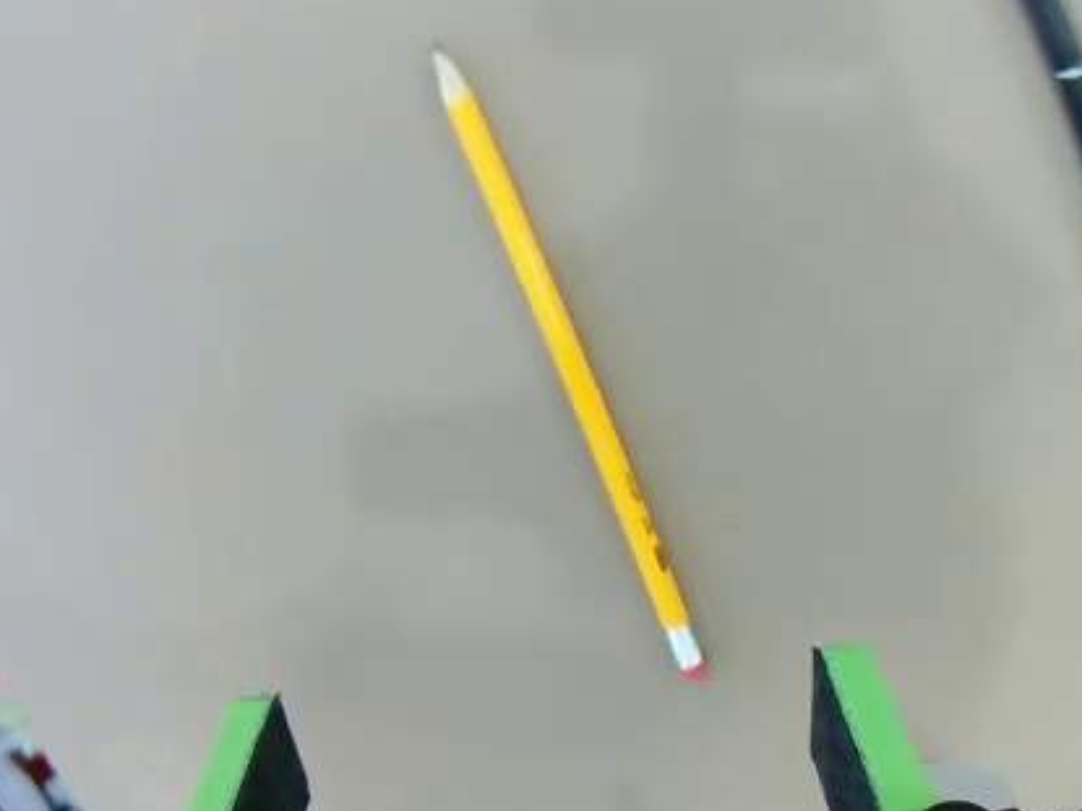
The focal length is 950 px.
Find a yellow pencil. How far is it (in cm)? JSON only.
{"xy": [460, 97], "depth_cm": 22.9}
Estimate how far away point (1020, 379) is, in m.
0.22
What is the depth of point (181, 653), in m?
0.31
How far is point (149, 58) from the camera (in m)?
0.25
